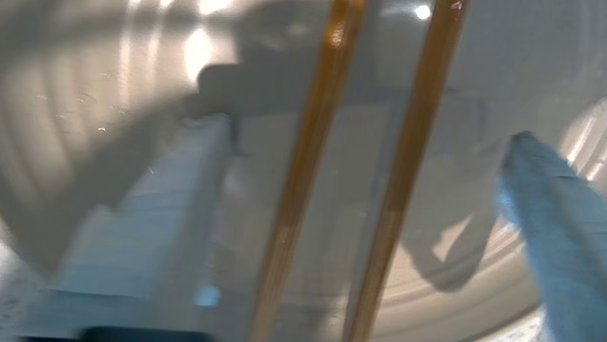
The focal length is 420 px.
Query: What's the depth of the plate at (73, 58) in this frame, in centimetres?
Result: roughly 12.0 centimetres
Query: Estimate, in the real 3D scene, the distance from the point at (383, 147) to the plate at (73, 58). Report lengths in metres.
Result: roughly 0.097 metres
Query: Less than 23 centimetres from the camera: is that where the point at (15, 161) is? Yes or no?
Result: yes
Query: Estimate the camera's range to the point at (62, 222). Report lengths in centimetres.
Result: roughly 12.8 centimetres
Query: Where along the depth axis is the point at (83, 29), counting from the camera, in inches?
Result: roughly 4.6 inches
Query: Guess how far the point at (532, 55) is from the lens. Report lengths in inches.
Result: roughly 5.2 inches
